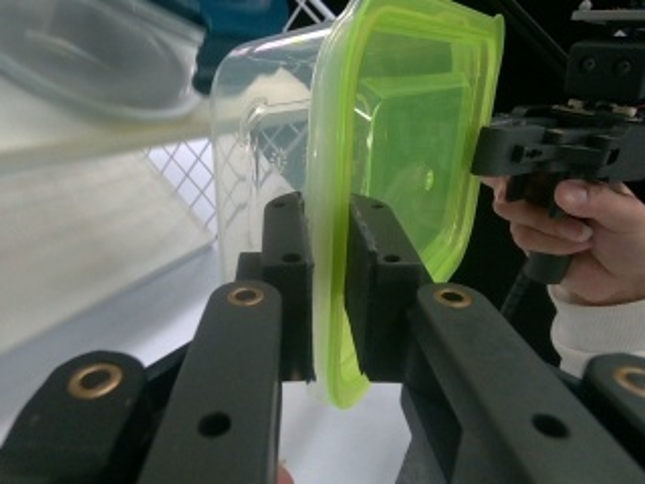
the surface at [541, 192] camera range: 269 millimetres
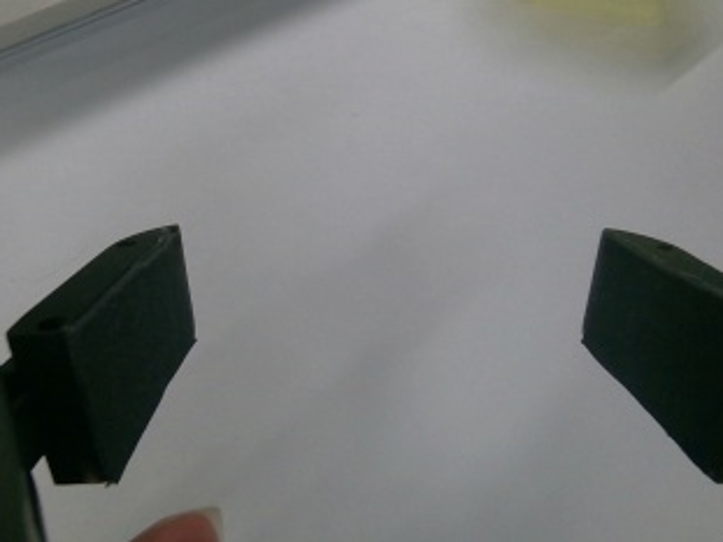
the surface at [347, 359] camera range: 174 millimetres
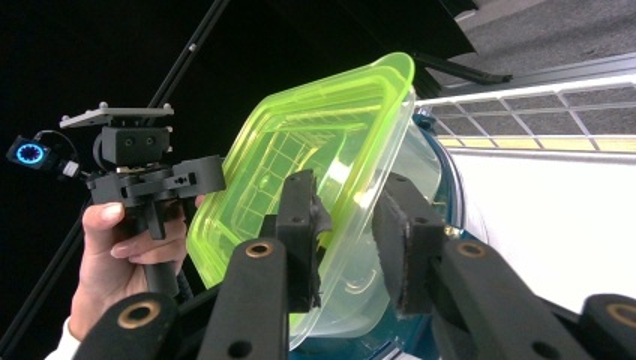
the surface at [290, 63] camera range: 1323 millimetres
